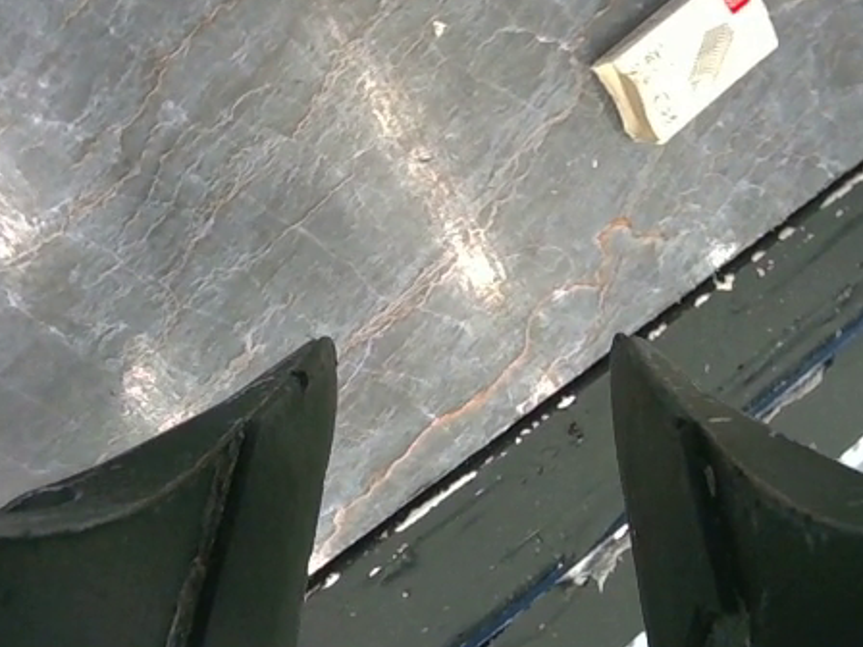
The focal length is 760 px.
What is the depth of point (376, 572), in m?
0.246
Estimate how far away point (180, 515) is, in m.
0.073
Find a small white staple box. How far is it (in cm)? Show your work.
Pixel: (686, 56)
Edge pixels: (655, 14), (720, 92)
Size in the image = √((720 - 655)² + (92 - 14)²) = 102 px
Real size ≈ 3.2 cm
Distance = focal length · real size / size in the image = 760 · 3.2 / 102 = 23.8 cm
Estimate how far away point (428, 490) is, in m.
0.249
